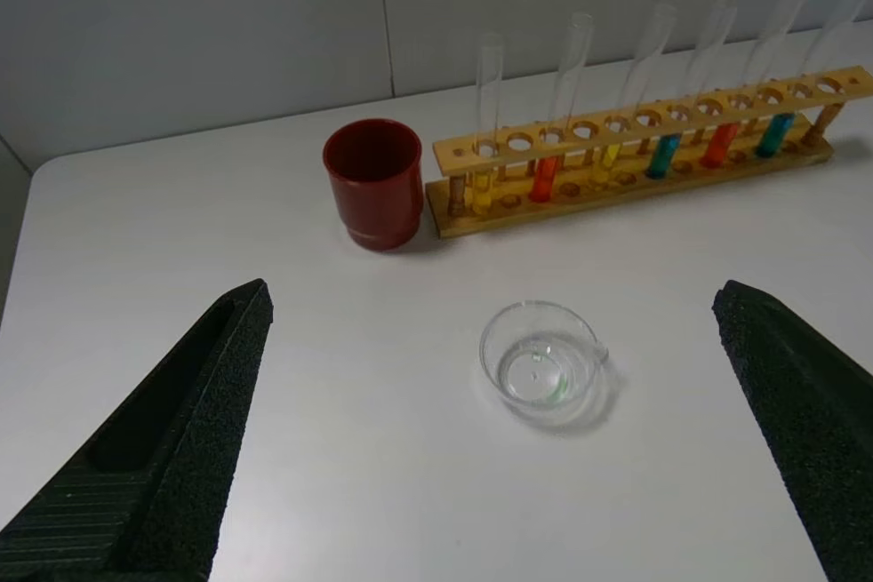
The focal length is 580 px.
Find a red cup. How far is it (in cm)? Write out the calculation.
Location: (371, 152)
Edge pixels: (370, 119), (375, 249)
Apparent span = √((375 - 370)² + (249 - 119)²) = 130 px
True span ≈ 11.1 cm
Depth = focal length × true span / apparent span = 580 × 11.1 / 130 = 49.5 cm
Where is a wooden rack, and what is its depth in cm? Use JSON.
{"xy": [747, 105], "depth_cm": 49.9}
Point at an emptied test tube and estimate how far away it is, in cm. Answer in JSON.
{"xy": [580, 29], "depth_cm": 62.0}
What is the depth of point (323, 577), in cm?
37.4
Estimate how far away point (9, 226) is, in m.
0.684
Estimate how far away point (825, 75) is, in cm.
50.8
